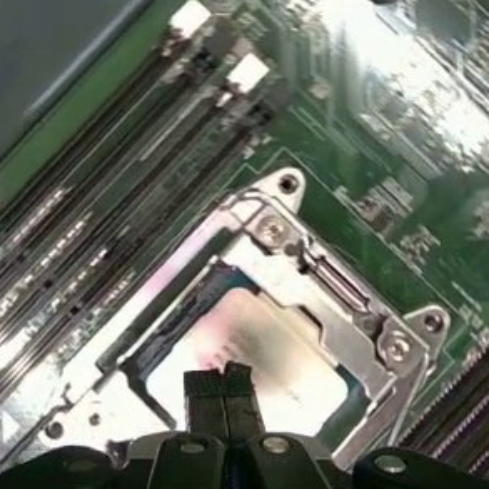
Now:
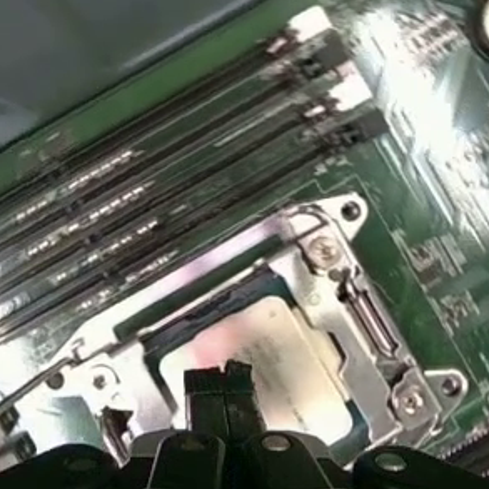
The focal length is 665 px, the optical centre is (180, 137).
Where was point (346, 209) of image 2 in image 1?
[283, 183]
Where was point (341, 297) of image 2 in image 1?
[302, 270]
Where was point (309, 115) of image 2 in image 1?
[220, 105]
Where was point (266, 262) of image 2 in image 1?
[219, 258]
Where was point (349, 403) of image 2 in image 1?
[338, 368]
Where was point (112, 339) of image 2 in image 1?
[96, 374]
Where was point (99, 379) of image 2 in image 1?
[94, 417]
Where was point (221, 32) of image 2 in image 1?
[114, 50]
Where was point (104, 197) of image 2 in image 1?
[48, 241]
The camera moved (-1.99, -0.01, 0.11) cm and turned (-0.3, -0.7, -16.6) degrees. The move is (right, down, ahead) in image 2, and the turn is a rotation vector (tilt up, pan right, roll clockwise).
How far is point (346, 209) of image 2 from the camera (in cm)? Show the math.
In image 1: (283, 183)
Lens distortion: small
With the camera's turn undone = (283, 183) rotated by (0.3, 0.7, 16.6) degrees = (274, 208)
Shift in x = 274 - 346 = -72 px
Pixels from centre = 274 - 180 = 94 px
Depth = (focal length × move right - pixels from centre × move ahead) / shift = (665 × (-1.99) - 94 × 0.11) / (-72) = (-1323.35 - 10.34) / (-72) = -1333.69 / (-72) = 18.5 cm
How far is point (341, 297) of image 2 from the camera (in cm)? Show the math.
In image 1: (302, 270)
Lens distortion: small
With the camera's turn undone = (302, 270) rotated by (0.3, 0.7, 16.6) degrees = (267, 297)
Shift in x = 267 - 341 = -74 px
Pixels from centre = 267 - 180 = 87 px
Depth = (focal length × move right - pixels from centre × move ahead) / shift = (665 × (-1.99) - 87 × 0.11) / (-74) = (-1323.35 - 9.57) / (-74) = -1332.92 / (-74) = 18.0 cm
